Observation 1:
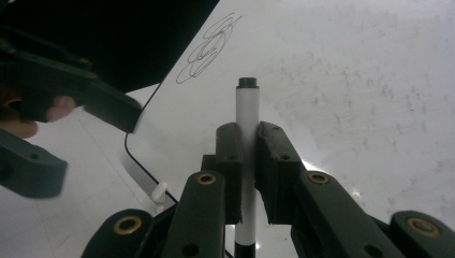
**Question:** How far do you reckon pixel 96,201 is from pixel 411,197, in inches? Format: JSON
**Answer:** {"answer_in": 12.4}

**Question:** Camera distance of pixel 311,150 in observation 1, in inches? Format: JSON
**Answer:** {"answer_in": 8.1}

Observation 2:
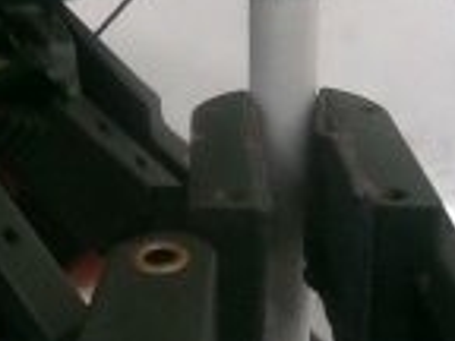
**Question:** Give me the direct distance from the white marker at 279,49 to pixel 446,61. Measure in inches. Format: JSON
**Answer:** {"answer_in": 6.0}

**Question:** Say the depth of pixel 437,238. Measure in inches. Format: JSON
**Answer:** {"answer_in": 3.1}

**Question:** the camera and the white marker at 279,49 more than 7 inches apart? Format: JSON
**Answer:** {"answer": false}

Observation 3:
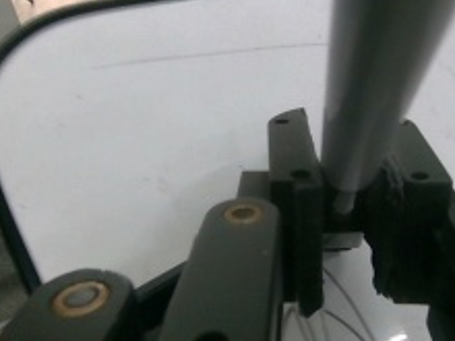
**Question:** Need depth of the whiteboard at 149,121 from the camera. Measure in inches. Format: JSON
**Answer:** {"answer_in": 4.6}

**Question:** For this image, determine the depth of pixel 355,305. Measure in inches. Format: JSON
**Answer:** {"answer_in": 4.4}

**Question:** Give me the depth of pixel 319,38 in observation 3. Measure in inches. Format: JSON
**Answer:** {"answer_in": 5.3}

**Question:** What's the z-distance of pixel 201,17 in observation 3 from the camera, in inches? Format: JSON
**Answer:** {"answer_in": 5.1}

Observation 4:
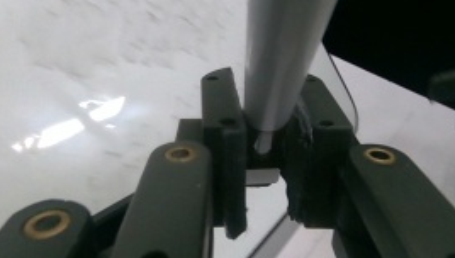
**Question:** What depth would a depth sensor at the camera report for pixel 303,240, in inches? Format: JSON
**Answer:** {"answer_in": 11.2}

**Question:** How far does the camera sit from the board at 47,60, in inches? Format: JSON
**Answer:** {"answer_in": 7.2}

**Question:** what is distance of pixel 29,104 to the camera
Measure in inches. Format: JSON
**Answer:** {"answer_in": 6.8}

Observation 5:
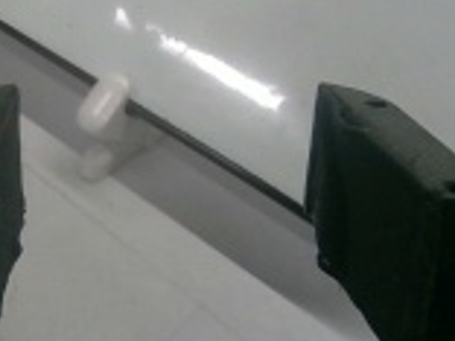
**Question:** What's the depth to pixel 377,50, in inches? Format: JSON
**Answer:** {"answer_in": 7.7}

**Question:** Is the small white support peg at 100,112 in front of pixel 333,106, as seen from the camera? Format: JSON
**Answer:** {"answer": false}

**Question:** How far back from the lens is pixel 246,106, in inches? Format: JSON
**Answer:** {"answer_in": 8.0}

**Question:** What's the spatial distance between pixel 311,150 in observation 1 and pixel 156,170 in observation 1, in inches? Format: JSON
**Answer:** {"answer_in": 7.0}

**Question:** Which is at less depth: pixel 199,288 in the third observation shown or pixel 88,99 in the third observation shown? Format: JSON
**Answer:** {"answer": "pixel 199,288 in the third observation shown"}

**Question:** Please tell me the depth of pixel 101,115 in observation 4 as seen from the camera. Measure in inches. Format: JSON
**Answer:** {"answer_in": 7.6}

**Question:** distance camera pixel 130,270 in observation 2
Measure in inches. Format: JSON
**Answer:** {"answer_in": 2.8}

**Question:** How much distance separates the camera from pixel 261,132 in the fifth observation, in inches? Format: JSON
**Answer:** {"answer_in": 7.9}

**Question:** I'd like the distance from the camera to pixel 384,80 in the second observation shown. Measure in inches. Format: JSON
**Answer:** {"answer_in": 9.7}

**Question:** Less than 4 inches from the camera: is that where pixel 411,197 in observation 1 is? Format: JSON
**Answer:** {"answer": false}

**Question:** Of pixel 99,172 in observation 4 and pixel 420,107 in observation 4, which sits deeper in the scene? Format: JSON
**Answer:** {"answer": "pixel 420,107 in observation 4"}

